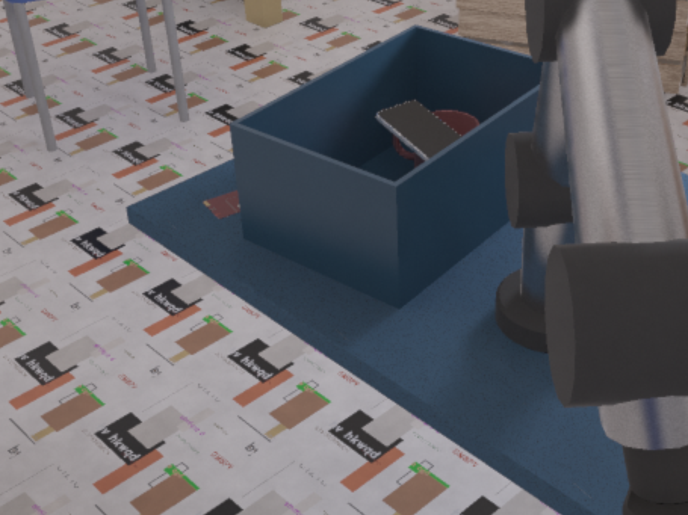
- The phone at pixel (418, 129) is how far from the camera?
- 4.7 ft
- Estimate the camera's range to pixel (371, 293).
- 4.2 ft
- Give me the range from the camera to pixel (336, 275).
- 4.3 ft
